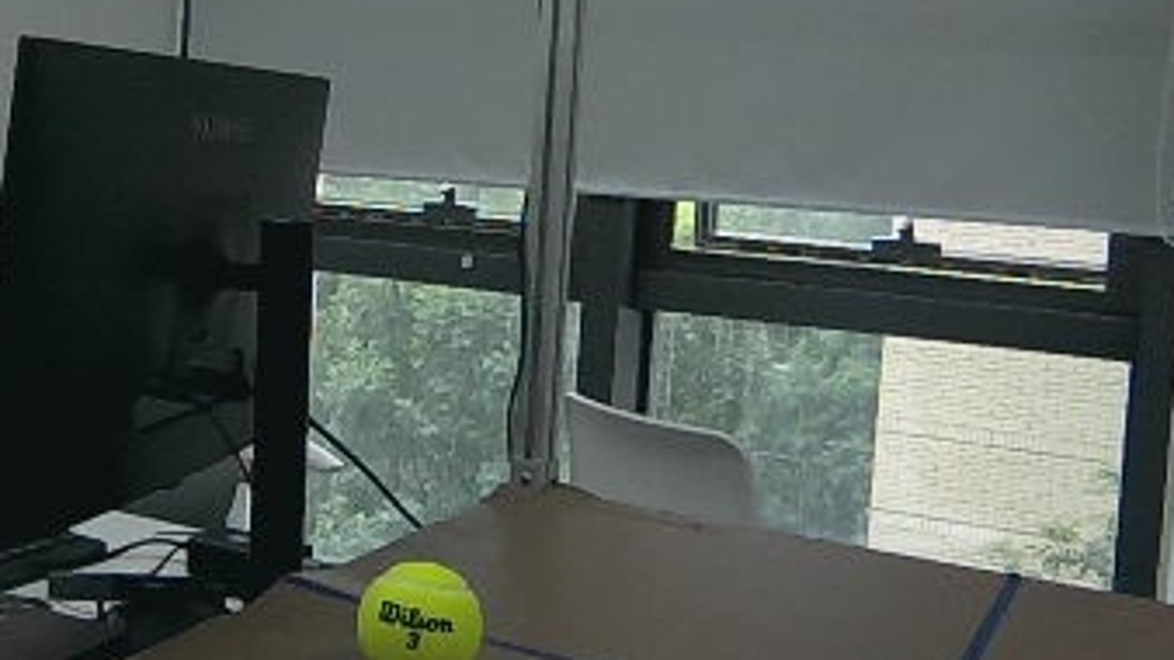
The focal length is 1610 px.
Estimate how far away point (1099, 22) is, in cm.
231.5
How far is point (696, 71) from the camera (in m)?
2.59
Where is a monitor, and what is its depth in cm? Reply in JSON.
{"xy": [147, 321], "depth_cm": 111.8}
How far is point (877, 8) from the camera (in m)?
2.46
